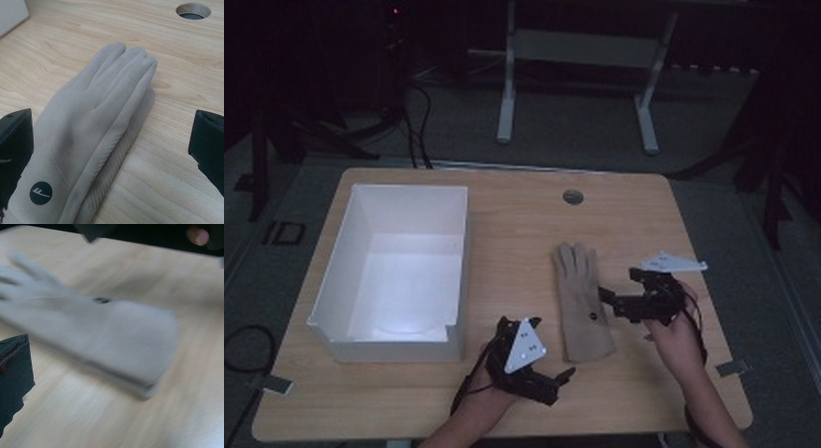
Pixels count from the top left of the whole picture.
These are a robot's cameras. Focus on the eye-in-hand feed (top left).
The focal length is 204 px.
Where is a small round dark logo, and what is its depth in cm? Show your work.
Pixel: (40, 192)
Edges: (41, 181), (41, 204)
Apparent span = 204 - 181 = 23 px
True span: about 1.6 cm
Depth = focal length * true span / apparent span = 204 * 1.6 / 23 = 14.2 cm
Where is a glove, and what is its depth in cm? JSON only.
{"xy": [94, 126], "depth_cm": 17.5}
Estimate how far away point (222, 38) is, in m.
0.266
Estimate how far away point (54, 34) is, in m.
0.313
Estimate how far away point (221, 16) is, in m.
0.296
